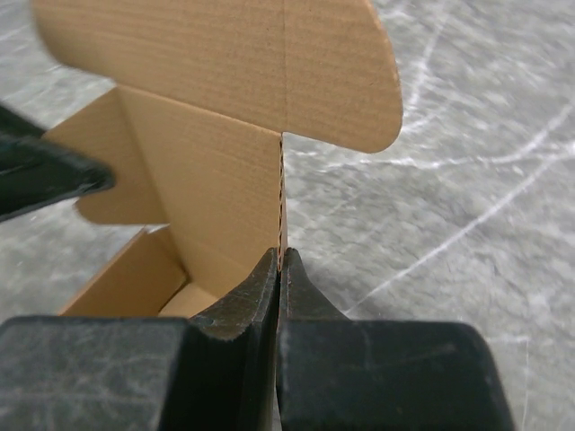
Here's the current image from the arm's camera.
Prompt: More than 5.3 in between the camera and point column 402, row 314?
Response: Yes.

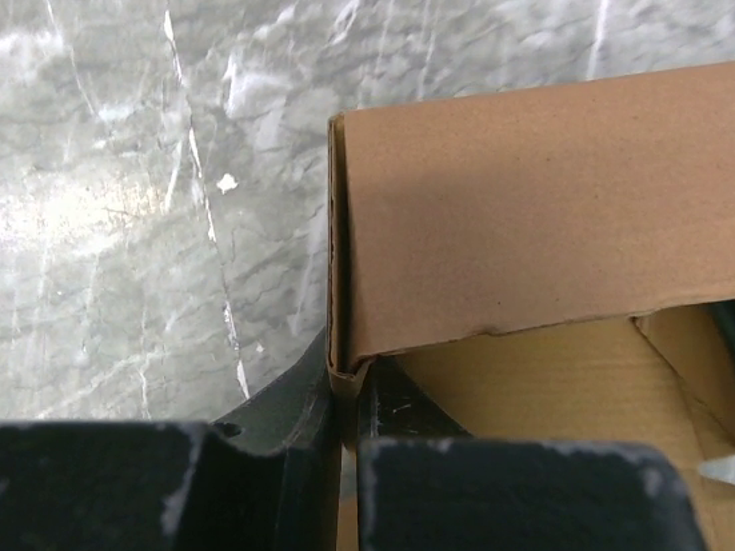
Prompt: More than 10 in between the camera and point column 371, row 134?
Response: No.

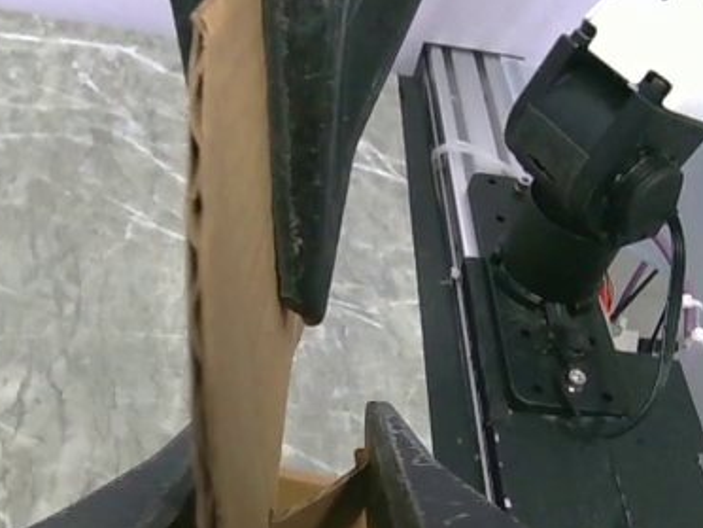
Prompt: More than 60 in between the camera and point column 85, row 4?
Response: No.

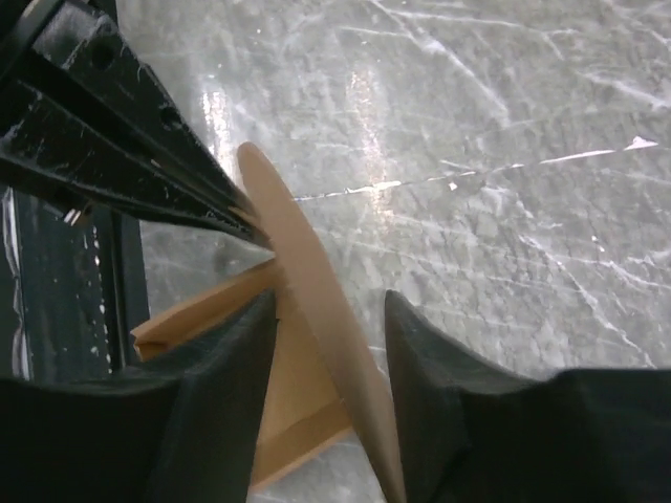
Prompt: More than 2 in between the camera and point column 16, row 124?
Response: Yes.

